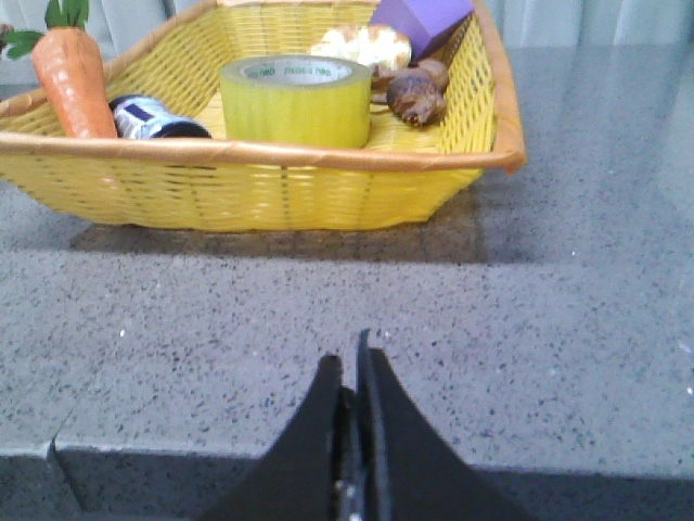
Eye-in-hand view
the tape at 283,98 gripper-relative location (inches; positive means right and up and forward): (-1.8, +1.6, +10.5)
fingers to the yellow basket at 213,185 forward along the gripper's pointing direction (inches): 6.2
tool tip to the carrot at 66,54 along axis (inches): 9.7
the yellow basket at 213,185 left/right from fingers (inches; positive means right): -2.7
alignment offset from the gripper axis to the carrot at 66,54 (inches; use signs: + is right and up): (-6.8, +2.6)
remaining end effector advance to the dark can at 143,118 (inches): 8.9
in-plane offset from the gripper's centerline to the dark can at 143,118 (inches; use signs: + is right and up): (-4.8, +1.2)
